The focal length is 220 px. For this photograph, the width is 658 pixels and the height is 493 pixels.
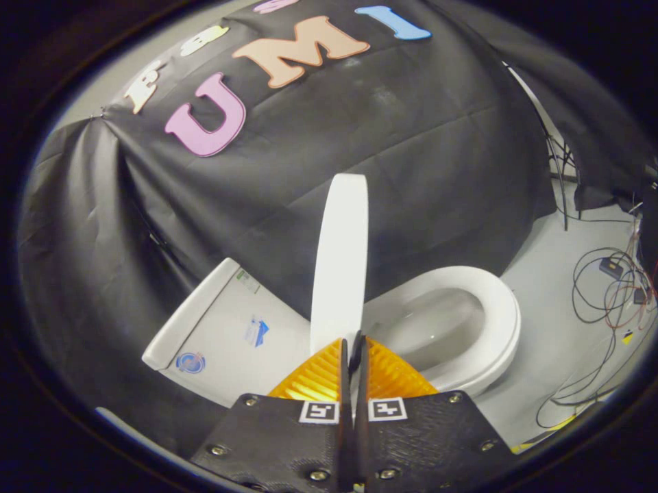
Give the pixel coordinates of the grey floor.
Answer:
(559, 342)

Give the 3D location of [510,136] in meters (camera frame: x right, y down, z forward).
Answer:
(0.610, -0.459, 0.494)

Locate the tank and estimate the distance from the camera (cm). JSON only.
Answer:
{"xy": [217, 328], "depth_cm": 34.6}

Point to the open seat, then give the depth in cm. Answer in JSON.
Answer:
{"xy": [504, 322], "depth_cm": 25.6}

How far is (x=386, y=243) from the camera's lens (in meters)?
0.757

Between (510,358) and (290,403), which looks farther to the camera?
(510,358)

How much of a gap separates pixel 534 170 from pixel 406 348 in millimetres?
881

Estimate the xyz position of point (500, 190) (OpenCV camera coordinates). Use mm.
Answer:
(593, -238, 601)

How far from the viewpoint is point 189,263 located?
2.299 feet

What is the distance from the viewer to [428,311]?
45.8 centimetres

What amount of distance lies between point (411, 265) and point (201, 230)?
0.807 m

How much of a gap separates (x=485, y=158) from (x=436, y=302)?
0.567 metres

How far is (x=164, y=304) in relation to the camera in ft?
1.800

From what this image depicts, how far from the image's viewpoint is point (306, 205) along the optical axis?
726mm

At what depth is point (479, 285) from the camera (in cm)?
35.4

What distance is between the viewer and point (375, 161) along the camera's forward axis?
631 mm

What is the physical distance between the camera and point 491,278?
0.339 meters

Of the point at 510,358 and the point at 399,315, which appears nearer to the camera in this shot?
the point at 510,358

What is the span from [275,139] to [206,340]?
2.145 feet

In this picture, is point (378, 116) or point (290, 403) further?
point (378, 116)
